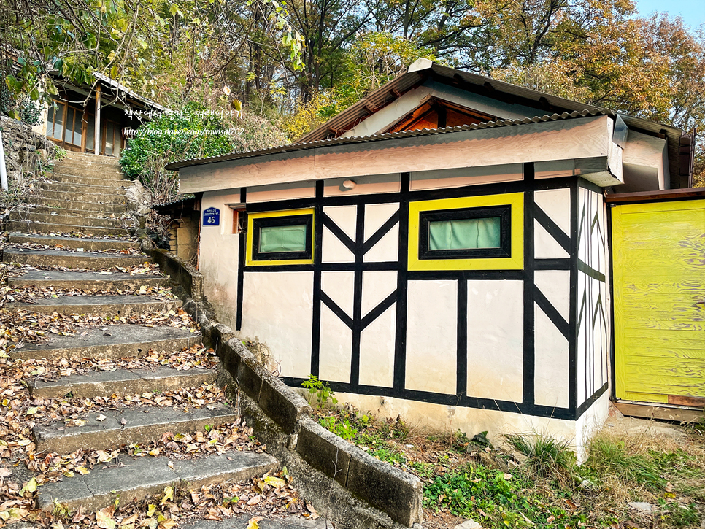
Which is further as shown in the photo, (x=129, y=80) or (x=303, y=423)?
(x=129, y=80)

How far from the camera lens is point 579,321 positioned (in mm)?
4949

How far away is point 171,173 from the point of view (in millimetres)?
11328

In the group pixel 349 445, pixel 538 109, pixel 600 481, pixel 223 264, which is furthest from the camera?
pixel 223 264

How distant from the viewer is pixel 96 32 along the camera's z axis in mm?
4840

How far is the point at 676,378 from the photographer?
584 centimetres

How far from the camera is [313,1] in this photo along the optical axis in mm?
21547

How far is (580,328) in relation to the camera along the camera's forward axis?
500 cm

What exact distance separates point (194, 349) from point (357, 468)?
2581mm

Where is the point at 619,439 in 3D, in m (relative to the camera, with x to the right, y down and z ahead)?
(2.99, 1.97, 5.30)

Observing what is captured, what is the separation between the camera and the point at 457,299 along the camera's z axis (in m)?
5.38

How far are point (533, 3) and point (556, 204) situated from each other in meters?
14.8

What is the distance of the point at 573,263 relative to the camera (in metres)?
4.85

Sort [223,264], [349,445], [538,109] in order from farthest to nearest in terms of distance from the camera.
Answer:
[223,264]
[538,109]
[349,445]

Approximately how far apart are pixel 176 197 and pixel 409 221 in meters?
7.12

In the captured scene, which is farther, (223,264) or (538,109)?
(223,264)

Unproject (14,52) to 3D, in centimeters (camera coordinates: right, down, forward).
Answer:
(-361, -227, 505)

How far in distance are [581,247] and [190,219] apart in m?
6.10

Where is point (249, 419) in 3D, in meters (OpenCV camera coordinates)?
(-0.93, 1.41, 4.28)

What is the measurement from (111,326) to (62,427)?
1.81 meters

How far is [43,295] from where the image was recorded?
545cm

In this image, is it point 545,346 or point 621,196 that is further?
point 621,196

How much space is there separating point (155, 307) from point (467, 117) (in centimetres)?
470
